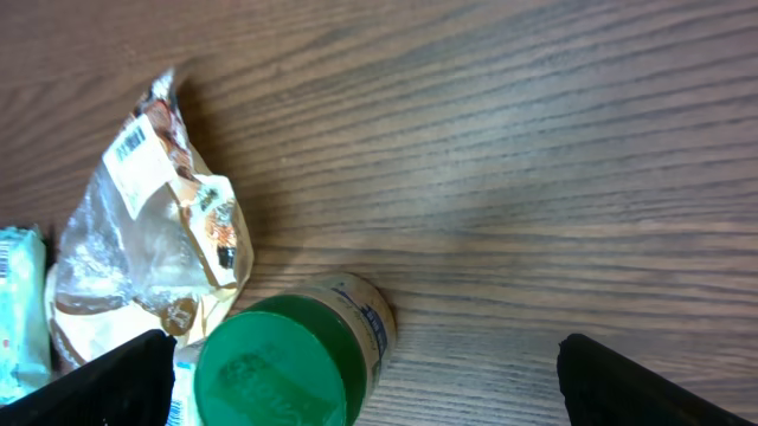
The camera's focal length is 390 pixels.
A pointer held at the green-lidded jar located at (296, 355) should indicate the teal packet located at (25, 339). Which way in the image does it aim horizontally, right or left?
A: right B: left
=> B
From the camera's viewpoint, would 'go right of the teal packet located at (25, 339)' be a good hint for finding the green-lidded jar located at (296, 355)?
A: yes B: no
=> A
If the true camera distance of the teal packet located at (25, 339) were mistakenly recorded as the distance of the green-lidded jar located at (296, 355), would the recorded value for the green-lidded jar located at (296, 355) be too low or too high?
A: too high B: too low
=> A
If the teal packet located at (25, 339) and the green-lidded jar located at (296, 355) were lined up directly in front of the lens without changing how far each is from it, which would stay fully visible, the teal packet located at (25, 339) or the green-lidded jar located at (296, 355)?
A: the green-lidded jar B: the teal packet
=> A
